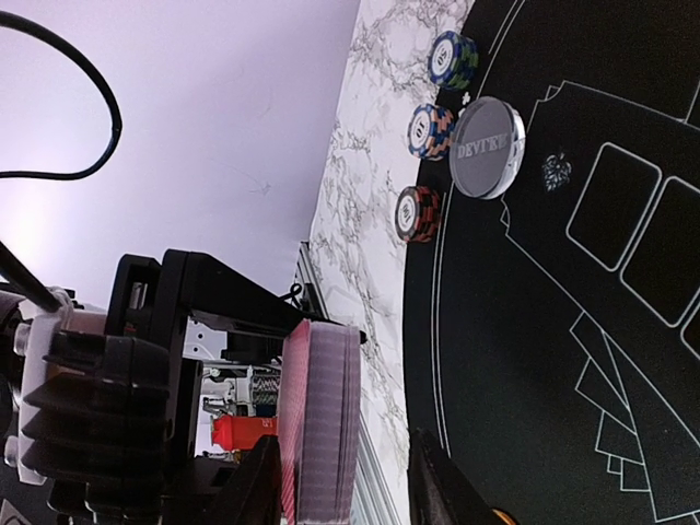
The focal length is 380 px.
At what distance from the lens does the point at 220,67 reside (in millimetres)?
522

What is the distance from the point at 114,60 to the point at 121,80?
0.037 metres

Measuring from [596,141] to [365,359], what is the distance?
0.299 metres

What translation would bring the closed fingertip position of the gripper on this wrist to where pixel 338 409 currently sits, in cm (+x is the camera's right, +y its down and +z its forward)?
(-0.2, -0.9, 0.9)

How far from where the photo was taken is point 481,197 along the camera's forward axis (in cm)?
20.0

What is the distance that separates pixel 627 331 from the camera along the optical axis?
114mm

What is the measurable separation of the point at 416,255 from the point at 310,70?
1.364 ft

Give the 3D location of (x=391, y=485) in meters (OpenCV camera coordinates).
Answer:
(0.044, 0.199, 0.290)

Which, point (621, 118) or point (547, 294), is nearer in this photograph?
point (621, 118)

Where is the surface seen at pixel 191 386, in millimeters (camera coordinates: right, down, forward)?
(-68, 58, 157)

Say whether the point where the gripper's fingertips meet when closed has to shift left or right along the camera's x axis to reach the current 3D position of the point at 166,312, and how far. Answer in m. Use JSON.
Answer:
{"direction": "left", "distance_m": 0.061}

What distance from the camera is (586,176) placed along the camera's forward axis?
137 mm

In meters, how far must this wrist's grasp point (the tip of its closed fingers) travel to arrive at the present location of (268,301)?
0.065

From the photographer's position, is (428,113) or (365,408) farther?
(365,408)

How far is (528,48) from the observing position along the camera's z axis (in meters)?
0.166

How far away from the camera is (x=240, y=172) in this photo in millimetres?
631

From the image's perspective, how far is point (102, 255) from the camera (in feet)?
2.173

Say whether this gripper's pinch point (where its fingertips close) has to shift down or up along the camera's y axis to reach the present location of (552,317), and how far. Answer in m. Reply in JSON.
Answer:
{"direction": "up", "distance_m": 0.025}

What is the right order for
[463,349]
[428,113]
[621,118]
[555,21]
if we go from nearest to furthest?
[621,118]
[555,21]
[463,349]
[428,113]

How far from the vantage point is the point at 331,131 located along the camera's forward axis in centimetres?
56.1

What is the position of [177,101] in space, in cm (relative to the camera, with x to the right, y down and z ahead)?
(-26.6, -25.8, 53.8)

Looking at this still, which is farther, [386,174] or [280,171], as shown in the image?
[280,171]

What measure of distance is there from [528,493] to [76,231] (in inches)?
31.46

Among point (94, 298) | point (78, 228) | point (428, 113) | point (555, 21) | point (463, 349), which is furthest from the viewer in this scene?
point (94, 298)

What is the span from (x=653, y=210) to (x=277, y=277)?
0.709 meters

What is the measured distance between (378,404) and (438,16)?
0.348m

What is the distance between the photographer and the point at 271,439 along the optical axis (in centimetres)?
8.8
